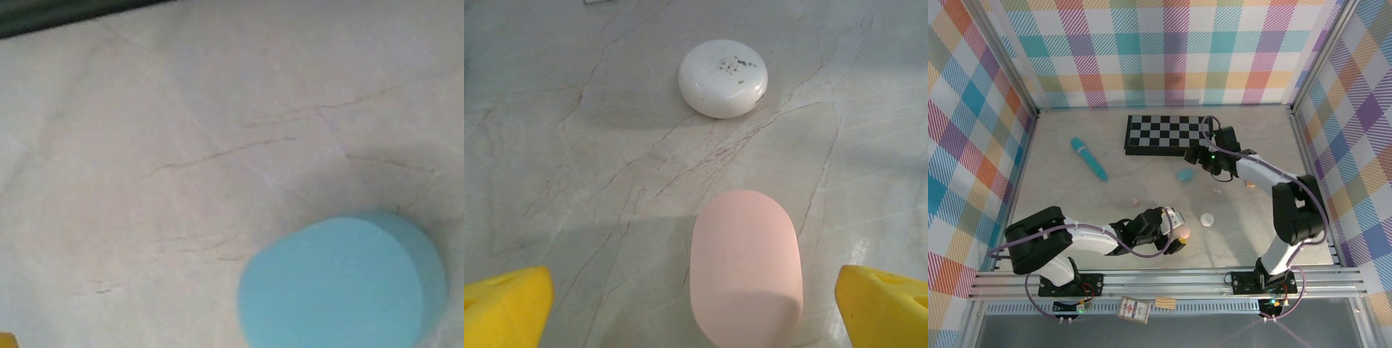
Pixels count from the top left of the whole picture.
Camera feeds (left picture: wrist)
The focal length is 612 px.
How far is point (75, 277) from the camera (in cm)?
26.7
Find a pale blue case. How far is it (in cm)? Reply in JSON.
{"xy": [342, 295], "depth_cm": 15.9}
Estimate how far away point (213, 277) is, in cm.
21.8
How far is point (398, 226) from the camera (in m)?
0.160
